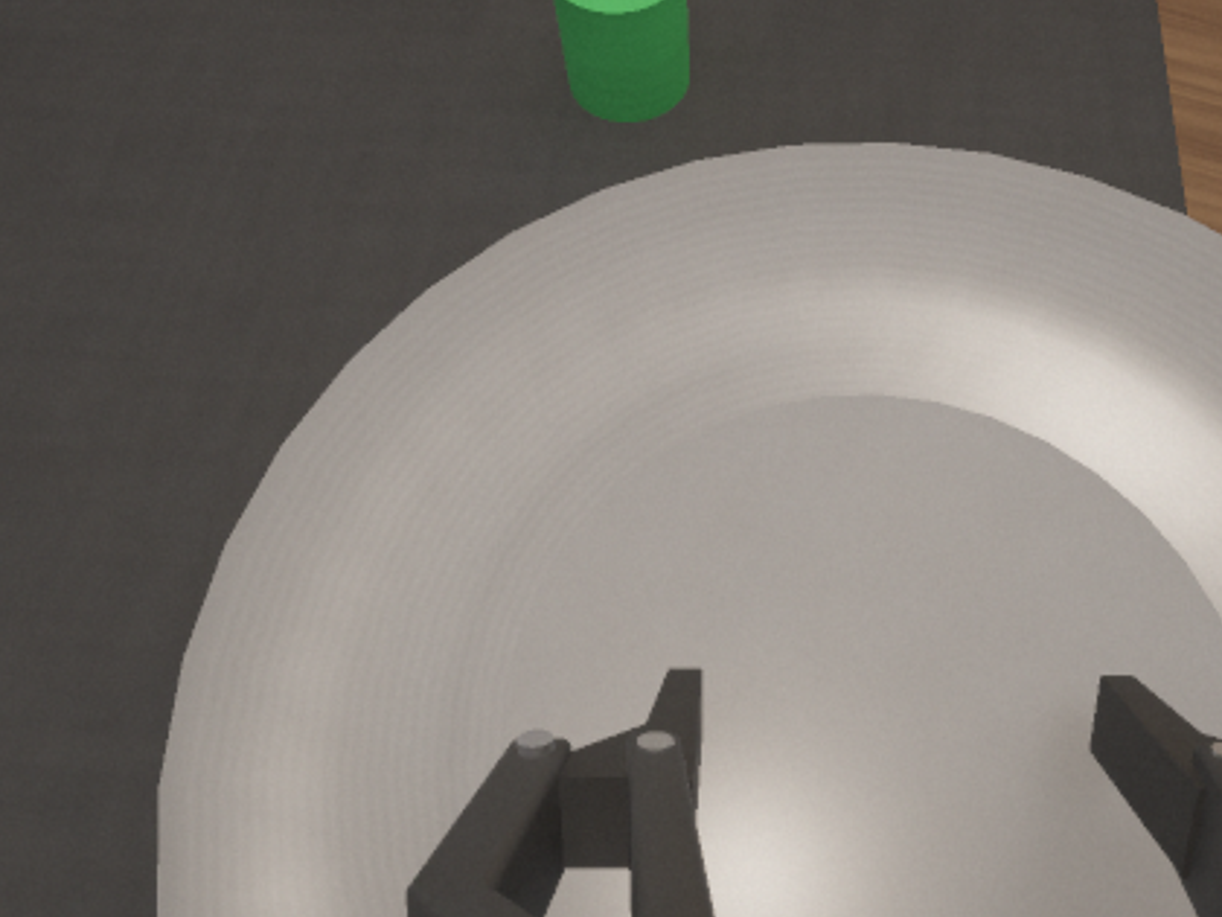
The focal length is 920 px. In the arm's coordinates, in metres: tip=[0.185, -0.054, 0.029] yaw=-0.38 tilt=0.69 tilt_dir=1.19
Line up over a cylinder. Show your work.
Cylinder: at (627, 53)
Going straight down, the gripper lands at: (891, 718)
Gap right in the picture ≈ -0.050 m
Gap up in the picture ≈ 0.132 m
Picture right, in the arm's axes = (cos(yaw), sin(yaw)) = (cos(-0.38), sin(-0.38)) = (0.929, -0.371)
Picture up, in the arm's axes = (-sin(yaw), cos(yaw)) = (0.371, 0.929)
Move = gap right × picture right + gap up × picture up = -0.050 × (0.929, -0.371) + 0.132 × (0.371, 0.929) = (0.003, 0.141) m
Goal = tip + move = (0.185, -0.054) + (0.003, 0.141) = (0.188, 0.087) m
Length of the move = √(0.003² + 0.141²) = 0.141 m
Lined up to begin with (within 0.02 m)? 0.141 ≥ 0.02, so no
